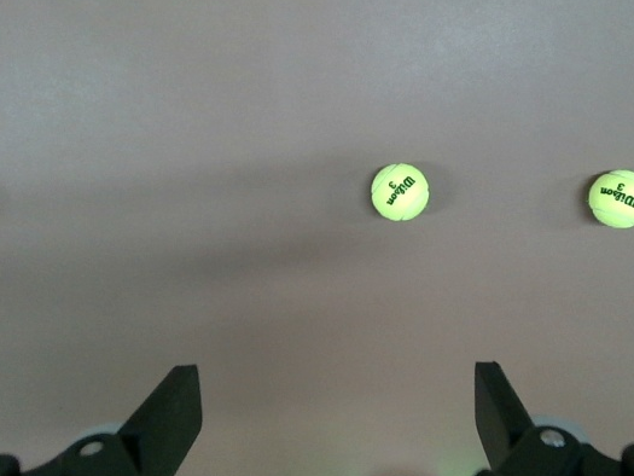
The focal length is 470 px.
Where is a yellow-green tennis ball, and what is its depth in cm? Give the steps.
Pixel: (399, 186)
Edges: (371, 192), (428, 192)
Size in pixels = 428 - 371 = 57 px
True size ≈ 6.5 cm
Distance = focal length × true size / size in pixels = 470 × 6.5 / 57 = 53.6 cm
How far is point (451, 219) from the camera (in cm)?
59.8
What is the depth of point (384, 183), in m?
0.538
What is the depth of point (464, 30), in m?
0.547
